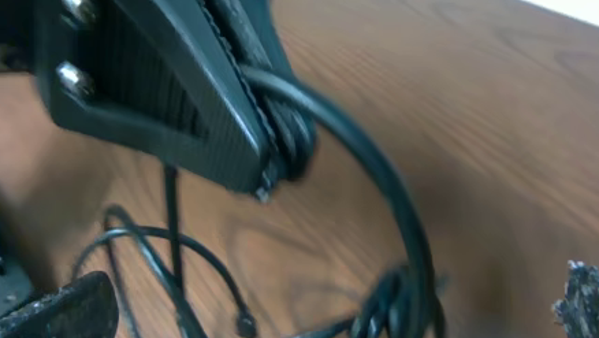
does the point at (438, 144) sit further than 1.2 m away from the lens
Answer yes or no.
Answer:
No.
What depth does the camera see the point at (60, 88) at?
Answer:
0.123 m.
From this vantage point, how far off is the point at (587, 111)?
Answer:
0.488 m.
